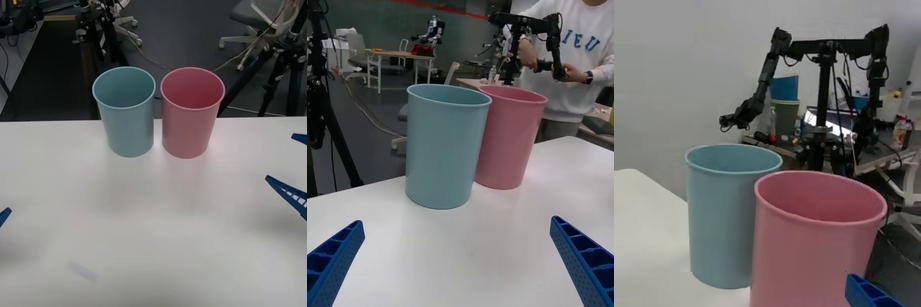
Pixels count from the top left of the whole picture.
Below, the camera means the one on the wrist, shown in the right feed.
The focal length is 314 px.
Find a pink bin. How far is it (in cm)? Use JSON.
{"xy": [813, 264], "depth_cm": 35.1}
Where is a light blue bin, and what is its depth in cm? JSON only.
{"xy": [728, 223], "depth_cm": 49.4}
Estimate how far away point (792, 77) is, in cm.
195.1
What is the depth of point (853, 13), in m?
2.398
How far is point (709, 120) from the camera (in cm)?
186.9
